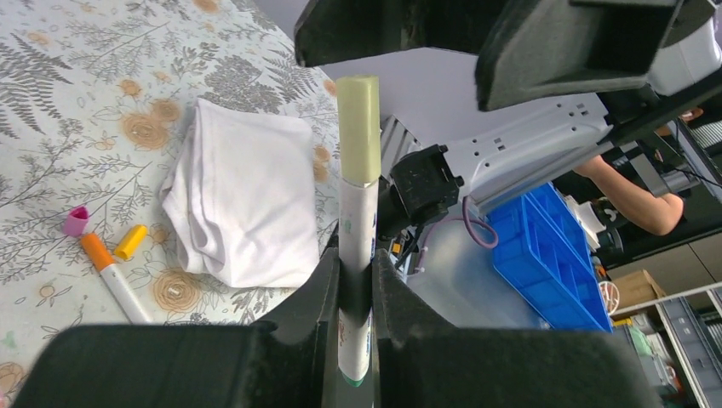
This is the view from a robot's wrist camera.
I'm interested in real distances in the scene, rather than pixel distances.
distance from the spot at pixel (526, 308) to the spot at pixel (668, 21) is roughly 0.753 m
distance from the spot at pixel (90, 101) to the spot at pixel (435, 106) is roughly 0.578 m
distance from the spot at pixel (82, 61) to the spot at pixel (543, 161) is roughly 0.746 m
